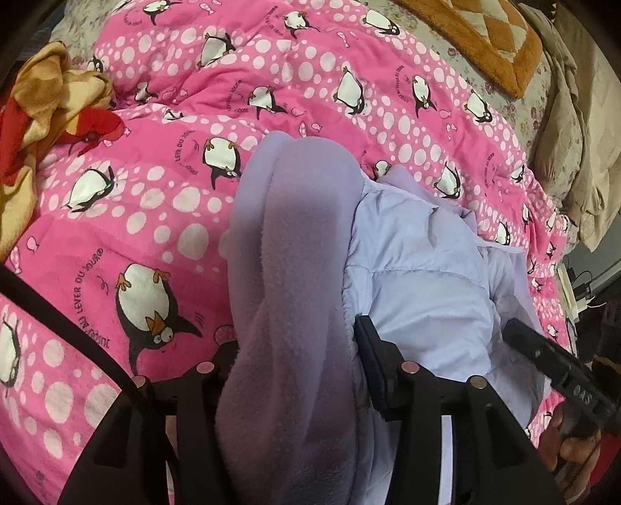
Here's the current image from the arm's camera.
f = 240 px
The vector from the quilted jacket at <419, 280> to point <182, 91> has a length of twenty-nine centimetres.
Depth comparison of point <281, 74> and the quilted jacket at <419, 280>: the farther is point <281, 74>.
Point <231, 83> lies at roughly nineteen centimetres from the camera.
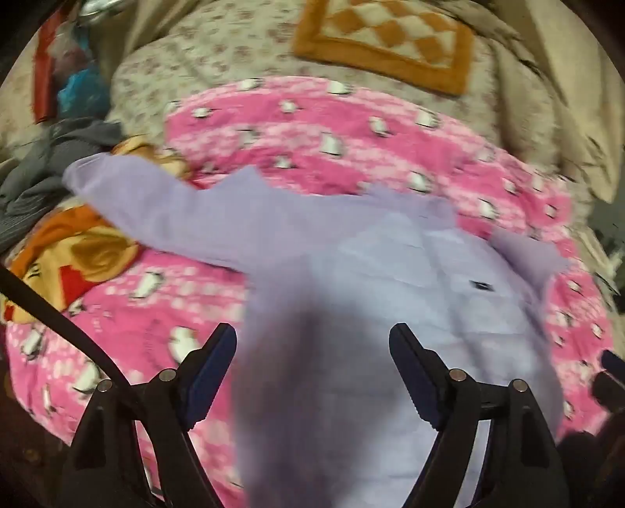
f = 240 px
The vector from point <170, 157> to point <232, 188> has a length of twenty centimetres.
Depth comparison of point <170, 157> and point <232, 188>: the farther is point <170, 157>.
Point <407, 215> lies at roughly thirty-seven centimetres from the camera.
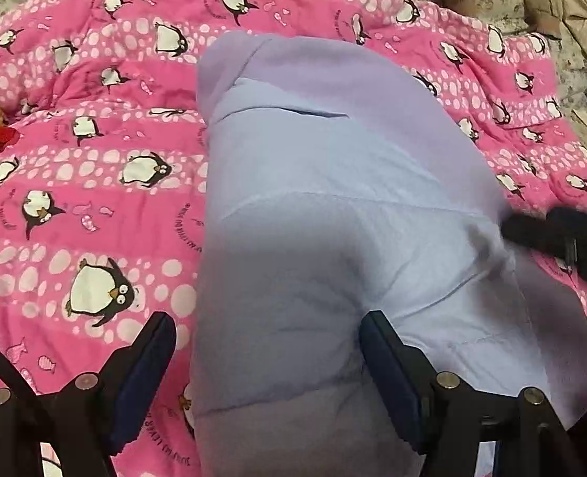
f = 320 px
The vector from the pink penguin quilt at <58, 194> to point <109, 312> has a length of fourteen centimetres.
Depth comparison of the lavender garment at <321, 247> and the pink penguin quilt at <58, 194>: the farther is the pink penguin quilt.
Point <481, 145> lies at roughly forty-four centimetres from the camera.
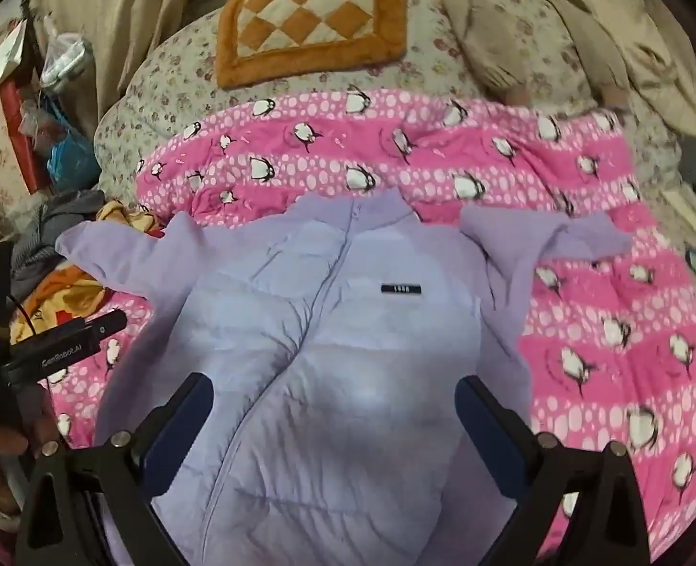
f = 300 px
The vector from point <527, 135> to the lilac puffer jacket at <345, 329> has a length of forty-two centimetres.
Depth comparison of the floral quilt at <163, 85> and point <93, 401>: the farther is the floral quilt at <163, 85>.
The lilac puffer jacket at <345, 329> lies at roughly twenty-seven centimetres from the camera.
